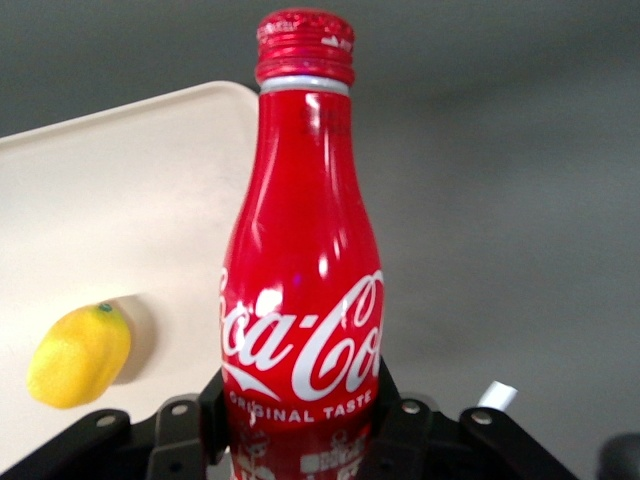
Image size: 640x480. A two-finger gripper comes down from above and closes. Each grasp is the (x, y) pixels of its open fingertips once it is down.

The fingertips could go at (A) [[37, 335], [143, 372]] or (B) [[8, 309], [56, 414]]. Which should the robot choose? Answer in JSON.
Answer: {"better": "A", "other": "slips"}

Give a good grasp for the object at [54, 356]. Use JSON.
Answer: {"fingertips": [[45, 325], [141, 365]]}

